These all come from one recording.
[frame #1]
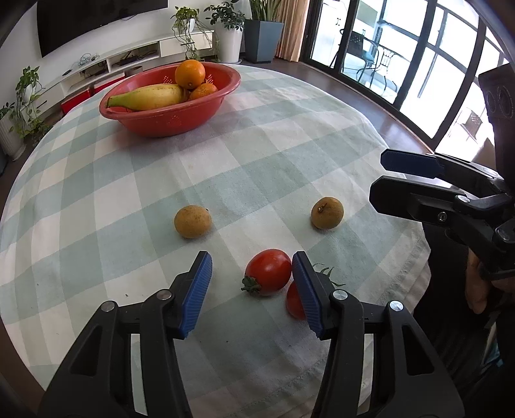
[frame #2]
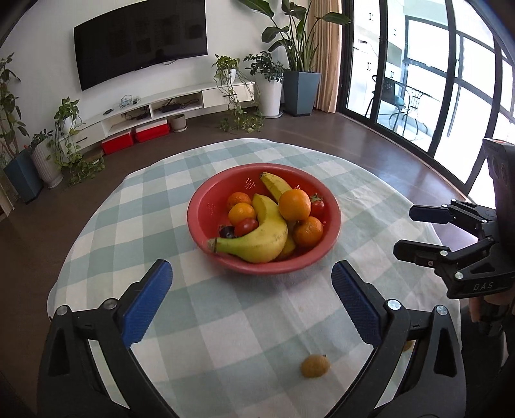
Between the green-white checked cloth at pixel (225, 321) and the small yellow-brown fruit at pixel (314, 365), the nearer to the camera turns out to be the small yellow-brown fruit.
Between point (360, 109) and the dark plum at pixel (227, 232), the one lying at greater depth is point (360, 109).
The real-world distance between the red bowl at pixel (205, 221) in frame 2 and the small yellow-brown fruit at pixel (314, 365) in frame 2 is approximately 21.4 centimeters.
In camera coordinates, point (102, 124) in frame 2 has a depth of 132.3 centimeters.
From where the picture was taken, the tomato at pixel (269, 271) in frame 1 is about 11.5 centimeters away.
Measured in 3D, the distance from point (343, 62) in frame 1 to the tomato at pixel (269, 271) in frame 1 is 258.4 centimeters.
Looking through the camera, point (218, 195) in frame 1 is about 17.8 centimeters away.
